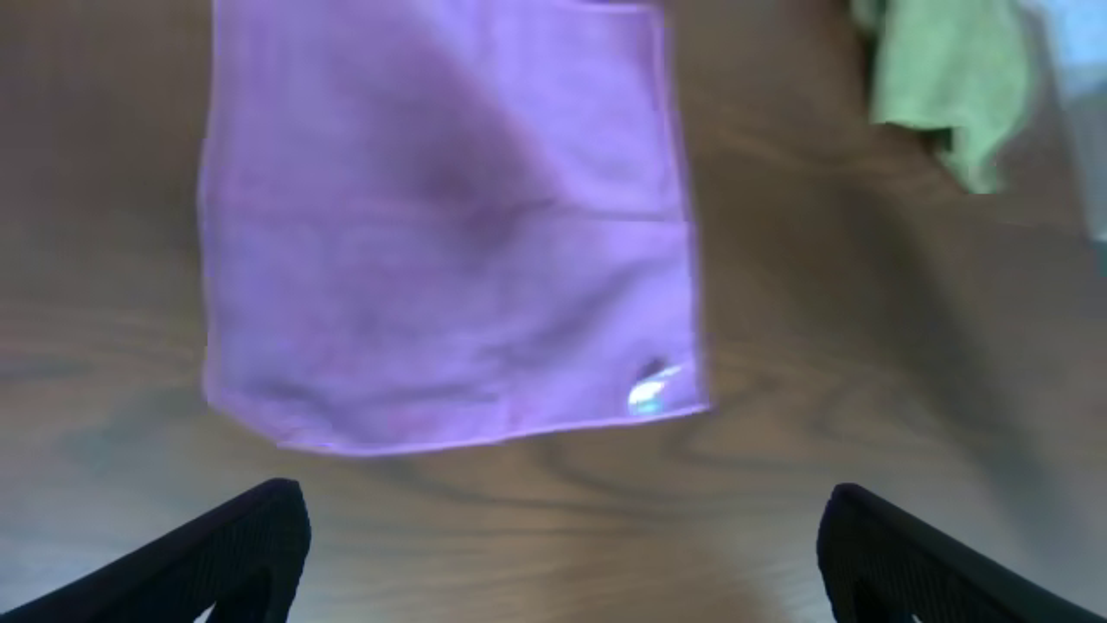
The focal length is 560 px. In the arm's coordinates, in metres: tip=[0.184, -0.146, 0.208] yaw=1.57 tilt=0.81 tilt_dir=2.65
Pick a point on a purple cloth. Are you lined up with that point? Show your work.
Purple cloth: pixel (447, 222)
Where the gripper would land if lowered vertically: (361, 465)
Gap right in the image: about 0.035 m
Gap up in the image: about 0.138 m
Image right, in the arm's axes = (cos(yaw), sin(yaw)) = (cos(1.57), sin(1.57)) = (0.001, 1.000)
Image up, in the arm's axes = (-sin(yaw), cos(yaw)) = (-1.000, 0.001)
Move = gap right * image right + gap up * image up = 0.035 * (0.001, 1.000) + 0.138 * (-1.000, 0.001) = (-0.138, 0.035) m
New position = tip + move = (0.184, -0.146) + (-0.138, 0.035) = (0.046, -0.111) m
Distance to move = sqrt((-0.138)^2 + 0.035^2) = 0.142 m
Lined up (within 0.02 m)? 0.142 >= 0.02, so no
